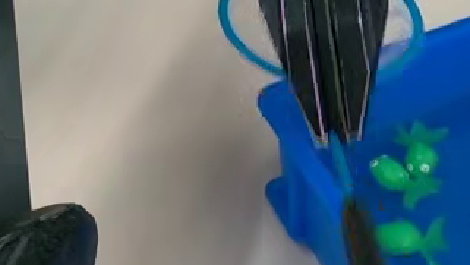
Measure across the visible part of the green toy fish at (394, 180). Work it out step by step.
Physical size ~ 3.3 cm
Edges: (370, 170), (427, 195)
Size in the image = sqrt((427 - 370)**2 + (195 - 170)**2) = 62 px
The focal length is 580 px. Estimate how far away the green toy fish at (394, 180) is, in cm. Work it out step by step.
Depth = focal length * physical size / size in the image = 580 * 3.3 / 62 = 30.9 cm
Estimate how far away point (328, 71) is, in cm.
15.0
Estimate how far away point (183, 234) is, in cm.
32.3
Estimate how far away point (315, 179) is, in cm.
23.5
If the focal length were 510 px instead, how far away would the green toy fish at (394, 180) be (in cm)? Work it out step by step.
Depth = focal length * physical size / size in the image = 510 * 3.3 / 62 = 27.1 cm
